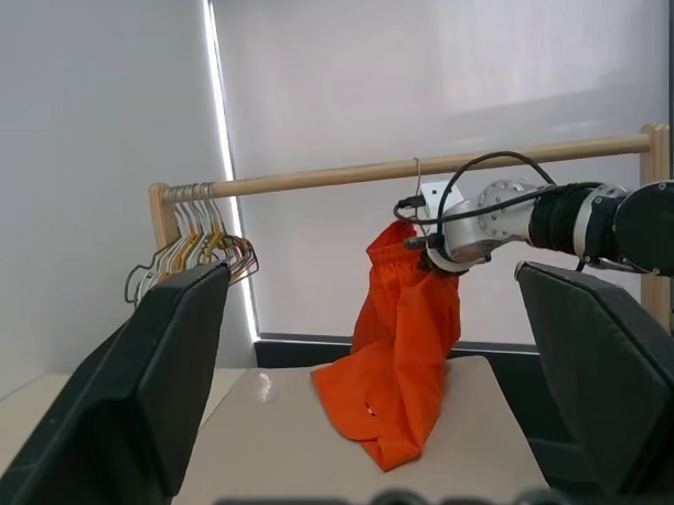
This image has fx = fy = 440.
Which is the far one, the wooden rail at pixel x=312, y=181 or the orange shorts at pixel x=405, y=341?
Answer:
wooden rail
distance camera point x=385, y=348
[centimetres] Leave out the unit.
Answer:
62.4
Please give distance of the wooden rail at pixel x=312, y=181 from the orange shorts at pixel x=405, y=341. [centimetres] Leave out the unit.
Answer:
31.7
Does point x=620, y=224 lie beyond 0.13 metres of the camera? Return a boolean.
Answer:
True
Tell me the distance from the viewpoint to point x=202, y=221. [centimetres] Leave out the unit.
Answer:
77.0
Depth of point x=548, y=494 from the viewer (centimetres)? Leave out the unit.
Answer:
4.7
